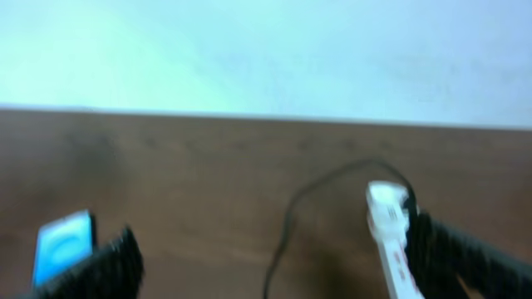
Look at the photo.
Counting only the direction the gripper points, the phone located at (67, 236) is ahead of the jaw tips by 23.4cm.
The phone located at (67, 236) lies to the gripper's left.
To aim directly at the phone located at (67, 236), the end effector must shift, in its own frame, down.
